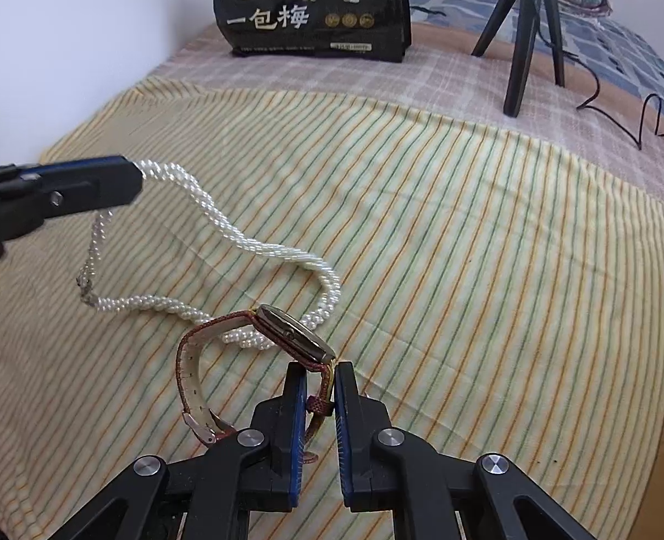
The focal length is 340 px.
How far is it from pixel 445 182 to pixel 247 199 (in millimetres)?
132

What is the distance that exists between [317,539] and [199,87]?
413 millimetres

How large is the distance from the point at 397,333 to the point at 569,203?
6.32 inches

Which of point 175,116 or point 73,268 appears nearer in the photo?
point 73,268

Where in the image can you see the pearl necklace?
(239,235)

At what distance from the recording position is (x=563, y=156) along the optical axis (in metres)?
0.212

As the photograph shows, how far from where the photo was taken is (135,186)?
11.6 centimetres

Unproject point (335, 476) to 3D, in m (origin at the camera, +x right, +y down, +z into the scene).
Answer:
(0.002, 0.092, 0.131)

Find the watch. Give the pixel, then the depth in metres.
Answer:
(291, 331), 0.109 metres

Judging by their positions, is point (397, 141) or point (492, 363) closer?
point (492, 363)

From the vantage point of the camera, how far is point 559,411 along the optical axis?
13.0cm

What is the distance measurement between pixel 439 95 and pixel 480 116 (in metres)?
0.045

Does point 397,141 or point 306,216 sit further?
point 397,141

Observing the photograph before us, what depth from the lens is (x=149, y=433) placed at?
0.485 ft

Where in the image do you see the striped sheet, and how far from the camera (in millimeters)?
[464, 249], 184 millimeters

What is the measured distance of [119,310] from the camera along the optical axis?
0.617ft

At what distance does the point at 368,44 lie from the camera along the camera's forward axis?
312 millimetres

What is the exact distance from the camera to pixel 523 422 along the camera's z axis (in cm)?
13.1

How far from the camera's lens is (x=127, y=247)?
213 millimetres

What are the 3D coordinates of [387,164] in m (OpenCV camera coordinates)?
(0.038, -0.073, 0.225)
